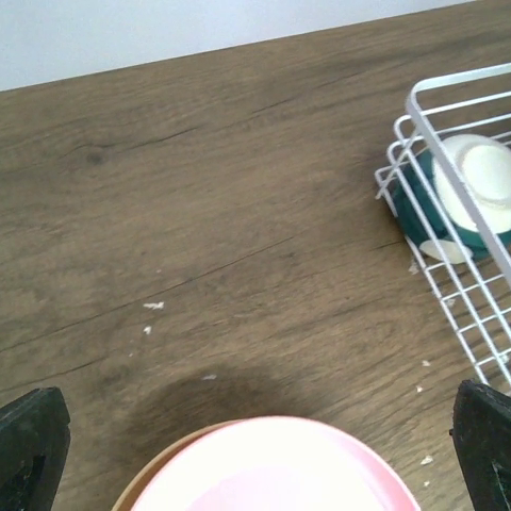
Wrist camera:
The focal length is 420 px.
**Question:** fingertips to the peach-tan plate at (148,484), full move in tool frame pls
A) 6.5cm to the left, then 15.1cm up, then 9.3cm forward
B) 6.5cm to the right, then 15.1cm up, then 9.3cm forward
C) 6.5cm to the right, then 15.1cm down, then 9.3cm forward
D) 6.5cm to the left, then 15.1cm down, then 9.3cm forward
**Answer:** D

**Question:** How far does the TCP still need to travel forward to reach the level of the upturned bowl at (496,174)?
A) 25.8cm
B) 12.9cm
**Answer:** A

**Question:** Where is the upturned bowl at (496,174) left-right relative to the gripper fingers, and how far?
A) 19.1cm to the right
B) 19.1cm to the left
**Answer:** A

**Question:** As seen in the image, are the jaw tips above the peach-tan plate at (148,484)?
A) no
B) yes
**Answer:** B

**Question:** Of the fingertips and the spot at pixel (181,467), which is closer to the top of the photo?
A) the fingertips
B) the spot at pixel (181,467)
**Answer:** A

